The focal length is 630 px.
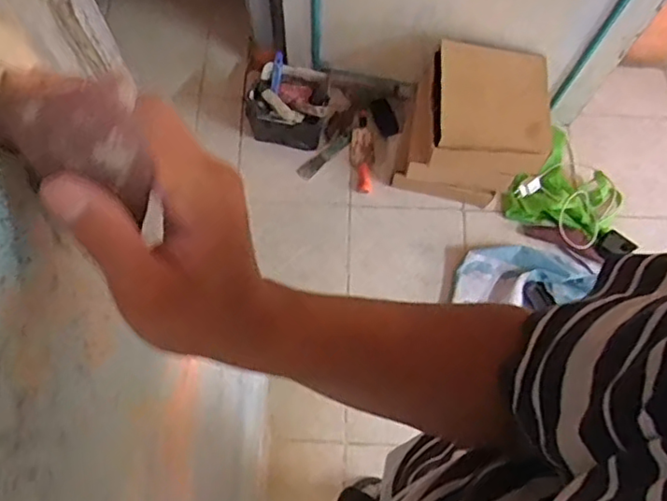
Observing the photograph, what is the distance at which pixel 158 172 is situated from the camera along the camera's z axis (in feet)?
0.844

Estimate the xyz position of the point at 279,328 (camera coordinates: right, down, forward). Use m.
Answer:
(-0.028, 0.041, 0.332)

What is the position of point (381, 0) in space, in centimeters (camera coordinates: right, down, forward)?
(11.3, -58.6, 147.5)

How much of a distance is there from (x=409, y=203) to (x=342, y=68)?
16.44 inches

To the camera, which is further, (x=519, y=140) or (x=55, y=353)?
(x=519, y=140)

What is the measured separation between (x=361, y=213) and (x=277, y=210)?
9.15 inches

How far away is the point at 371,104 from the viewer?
179.4 centimetres

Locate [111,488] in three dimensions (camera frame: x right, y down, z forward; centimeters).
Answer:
(-15.1, 16.2, 42.9)

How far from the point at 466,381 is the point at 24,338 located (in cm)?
24.6

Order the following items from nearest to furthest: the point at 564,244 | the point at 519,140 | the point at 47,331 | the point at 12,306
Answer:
the point at 12,306
the point at 47,331
the point at 519,140
the point at 564,244

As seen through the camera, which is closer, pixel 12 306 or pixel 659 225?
pixel 12 306

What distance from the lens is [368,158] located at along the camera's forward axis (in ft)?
5.710

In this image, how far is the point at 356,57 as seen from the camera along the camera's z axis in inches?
67.23

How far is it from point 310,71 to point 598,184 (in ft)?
2.739

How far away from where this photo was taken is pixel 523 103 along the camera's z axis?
1.495 meters

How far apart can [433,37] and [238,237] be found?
4.654 ft

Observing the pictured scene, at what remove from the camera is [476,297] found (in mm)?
1639

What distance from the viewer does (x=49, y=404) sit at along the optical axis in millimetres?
319

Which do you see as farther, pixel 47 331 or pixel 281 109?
pixel 281 109

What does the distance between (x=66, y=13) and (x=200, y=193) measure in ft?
0.452

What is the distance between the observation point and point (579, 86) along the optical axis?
1677mm

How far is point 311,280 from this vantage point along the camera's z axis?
1.766 m

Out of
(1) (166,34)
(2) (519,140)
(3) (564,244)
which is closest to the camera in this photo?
(2) (519,140)
